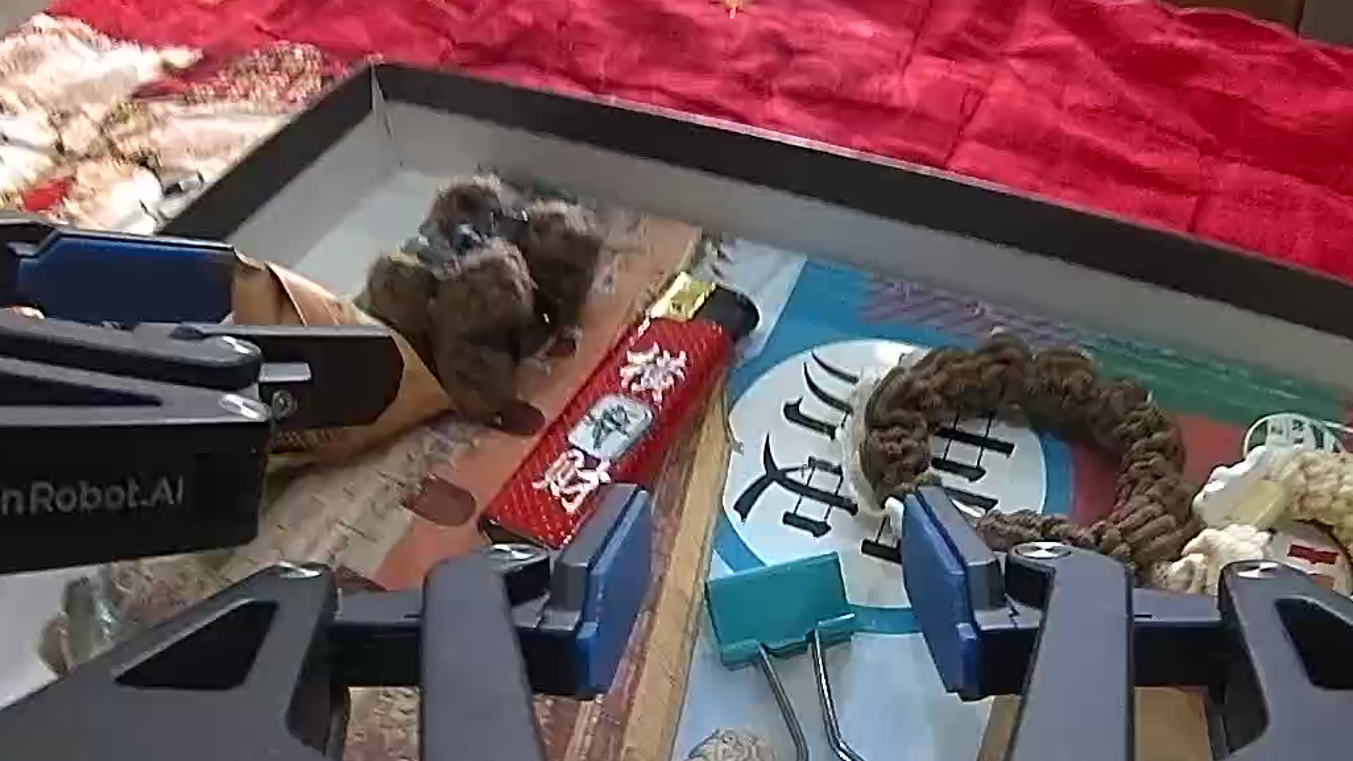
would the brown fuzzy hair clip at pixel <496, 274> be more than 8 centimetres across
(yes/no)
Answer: No.
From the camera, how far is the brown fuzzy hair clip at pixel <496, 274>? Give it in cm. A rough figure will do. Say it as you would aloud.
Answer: Twenty-one centimetres.
